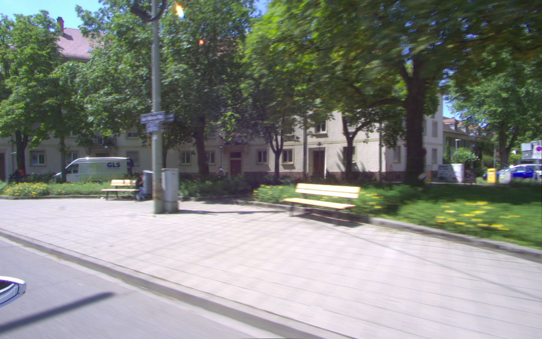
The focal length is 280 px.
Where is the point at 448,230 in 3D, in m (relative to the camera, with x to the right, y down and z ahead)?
(3.33, 1.01, 5.21)

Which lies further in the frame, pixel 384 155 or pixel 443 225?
pixel 384 155

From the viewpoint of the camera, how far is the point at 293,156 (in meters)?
30.5

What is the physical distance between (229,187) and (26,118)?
14.2 metres

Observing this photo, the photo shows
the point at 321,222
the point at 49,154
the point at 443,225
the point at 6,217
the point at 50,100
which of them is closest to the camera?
the point at 443,225

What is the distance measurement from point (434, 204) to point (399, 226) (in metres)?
1.06

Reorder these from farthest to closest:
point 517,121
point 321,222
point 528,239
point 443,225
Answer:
point 517,121 → point 321,222 → point 443,225 → point 528,239

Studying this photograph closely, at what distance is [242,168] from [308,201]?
80.0 feet

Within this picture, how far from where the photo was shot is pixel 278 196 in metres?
9.05

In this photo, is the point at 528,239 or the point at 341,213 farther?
the point at 341,213

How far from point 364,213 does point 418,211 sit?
1238 mm

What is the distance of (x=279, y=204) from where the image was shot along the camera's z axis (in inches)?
353

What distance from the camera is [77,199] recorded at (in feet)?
40.8

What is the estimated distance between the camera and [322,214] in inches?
295

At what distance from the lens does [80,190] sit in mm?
13431

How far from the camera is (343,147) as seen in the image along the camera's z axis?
28.2 metres

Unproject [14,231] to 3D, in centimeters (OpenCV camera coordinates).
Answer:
(-634, 135, 685)

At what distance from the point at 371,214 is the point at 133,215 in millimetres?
6828

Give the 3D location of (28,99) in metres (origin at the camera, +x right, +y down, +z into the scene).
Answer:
(-15.33, -4.59, 17.47)

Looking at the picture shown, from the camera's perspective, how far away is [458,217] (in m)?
5.04

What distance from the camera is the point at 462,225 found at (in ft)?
15.8

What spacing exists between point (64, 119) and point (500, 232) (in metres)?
21.3

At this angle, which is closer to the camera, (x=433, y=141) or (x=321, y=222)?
(x=321, y=222)
